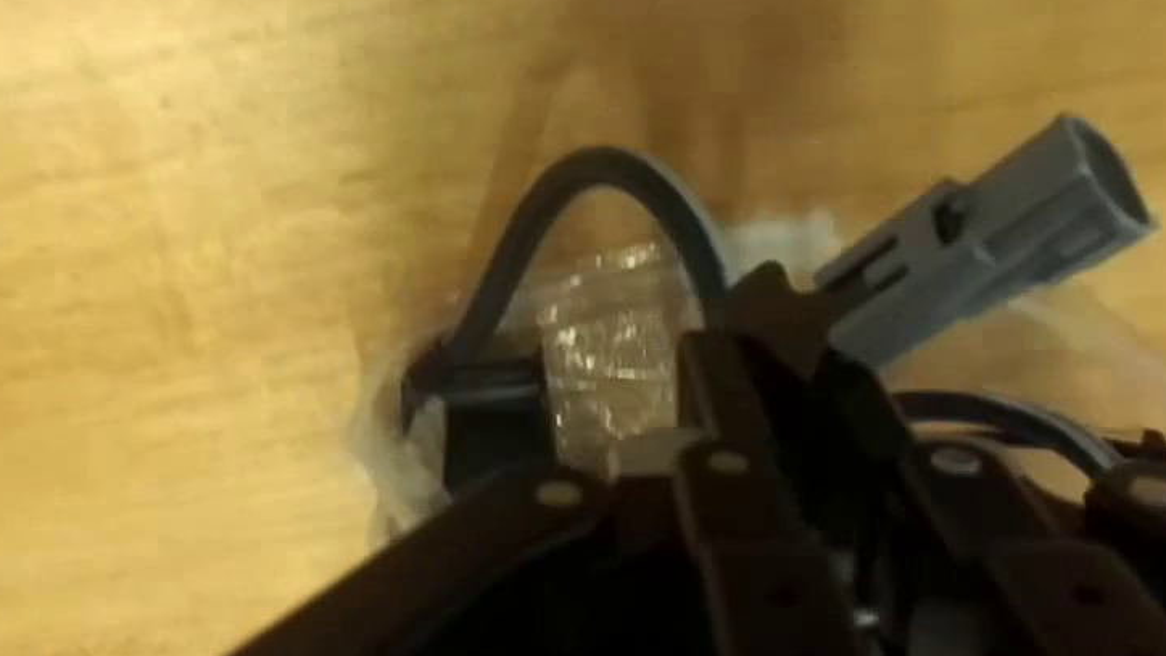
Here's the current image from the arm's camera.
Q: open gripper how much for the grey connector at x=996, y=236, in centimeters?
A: 1.8 cm.
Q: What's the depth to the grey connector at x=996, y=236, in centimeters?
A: 15.0 cm.
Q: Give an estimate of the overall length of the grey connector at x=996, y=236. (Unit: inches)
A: 1.6 in.
